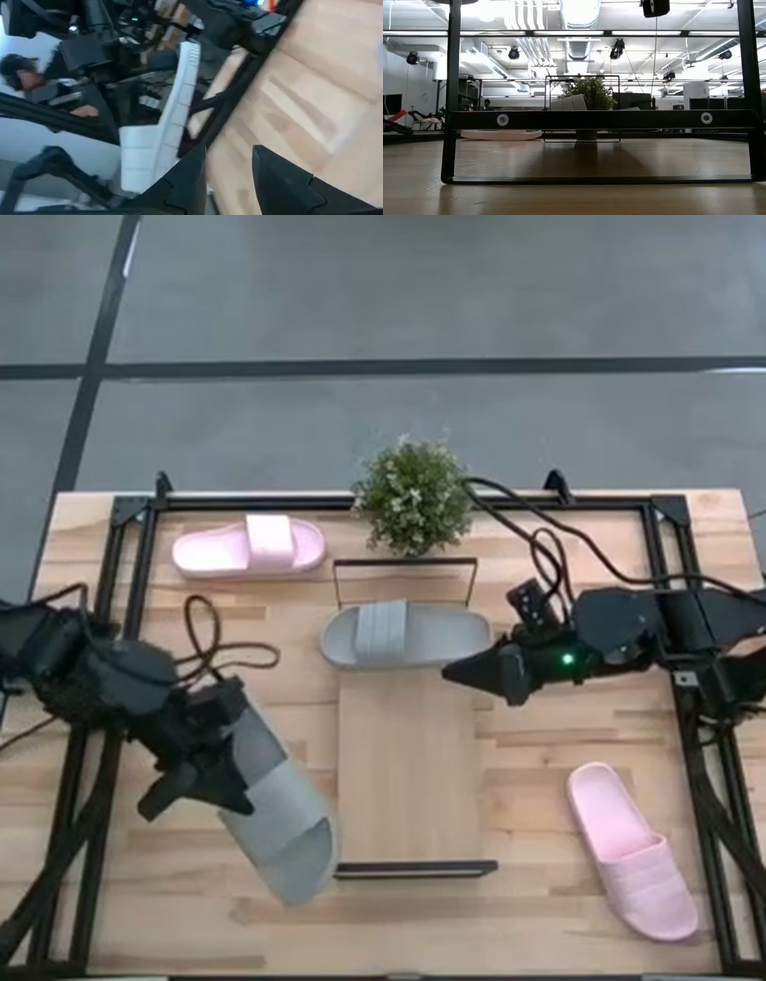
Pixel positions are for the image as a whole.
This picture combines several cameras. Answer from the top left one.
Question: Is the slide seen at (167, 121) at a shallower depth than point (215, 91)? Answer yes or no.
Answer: yes

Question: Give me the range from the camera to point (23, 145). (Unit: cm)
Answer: about 427.2 centimeters

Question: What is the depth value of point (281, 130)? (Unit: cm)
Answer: about 50.3 centimeters

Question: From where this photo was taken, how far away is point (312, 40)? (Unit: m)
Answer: about 0.513 meters

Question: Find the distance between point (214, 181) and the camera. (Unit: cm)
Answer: about 64.9 centimeters

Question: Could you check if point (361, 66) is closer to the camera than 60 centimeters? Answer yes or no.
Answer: yes

